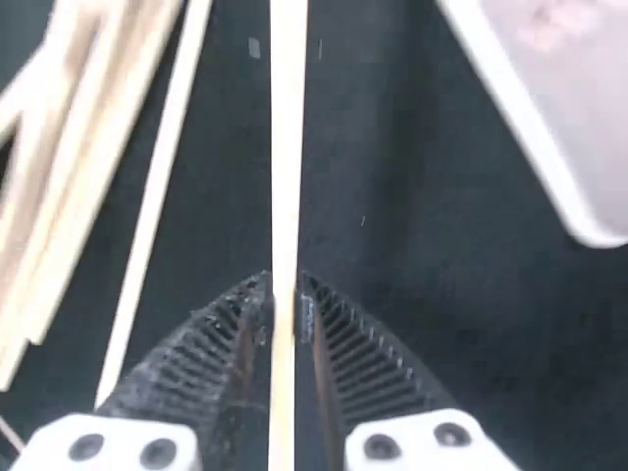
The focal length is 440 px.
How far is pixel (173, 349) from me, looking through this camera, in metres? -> About 0.098 metres.
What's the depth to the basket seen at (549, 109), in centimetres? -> About 15.7 centimetres.
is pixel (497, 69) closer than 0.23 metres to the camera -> Yes.
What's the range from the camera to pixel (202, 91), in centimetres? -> About 16.2 centimetres.
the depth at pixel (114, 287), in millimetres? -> About 172 millimetres.
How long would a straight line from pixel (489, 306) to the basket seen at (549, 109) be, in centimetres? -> About 7.5 centimetres.
